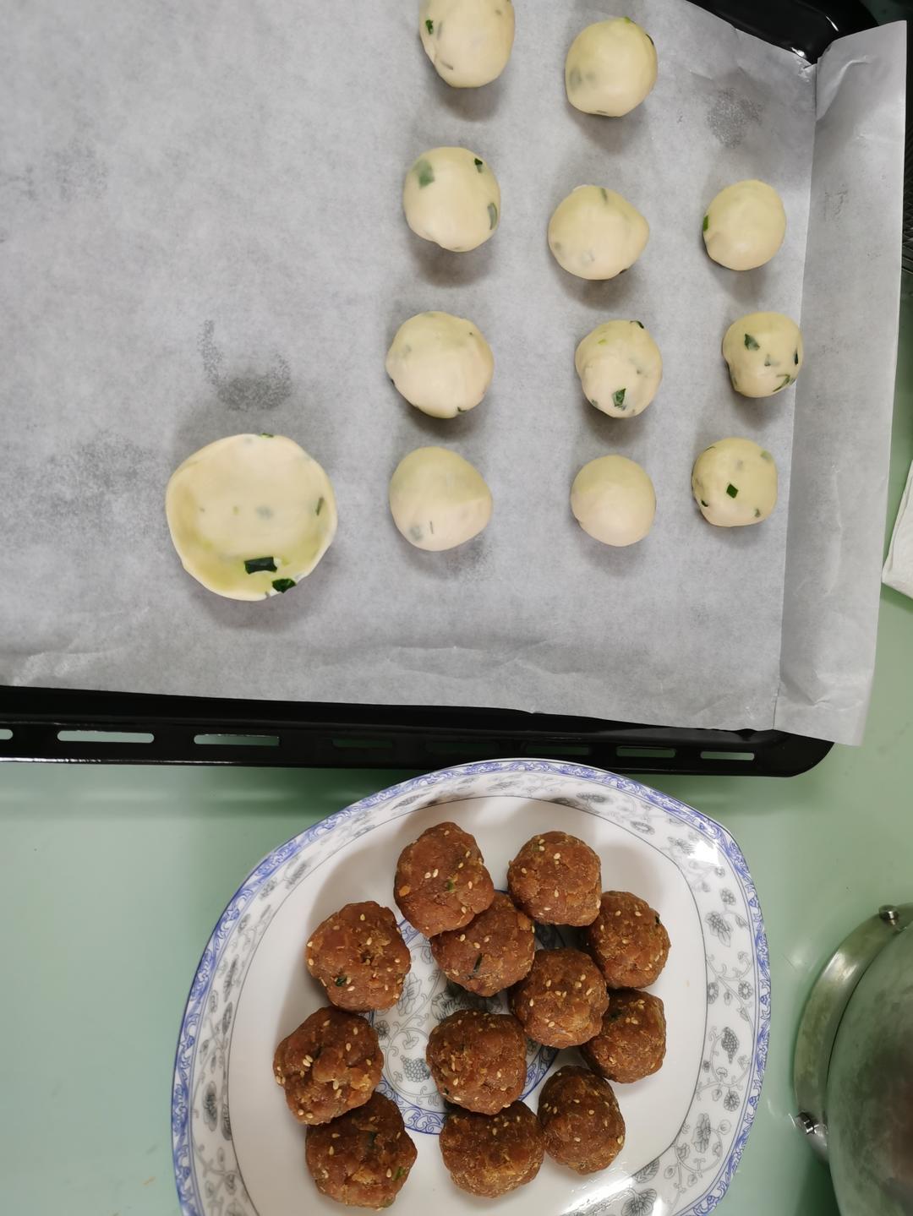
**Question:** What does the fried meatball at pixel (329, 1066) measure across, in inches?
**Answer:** Around 1.5 in across.

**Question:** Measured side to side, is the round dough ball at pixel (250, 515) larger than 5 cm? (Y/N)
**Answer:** Y.

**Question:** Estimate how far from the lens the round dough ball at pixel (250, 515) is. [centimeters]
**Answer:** The round dough ball at pixel (250, 515) sits about 43.3 cm away.

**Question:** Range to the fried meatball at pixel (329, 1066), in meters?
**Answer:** I'd estimate 0.418 m.

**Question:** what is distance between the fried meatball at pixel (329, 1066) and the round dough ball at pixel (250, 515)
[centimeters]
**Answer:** My estimate is 20.7 cm.

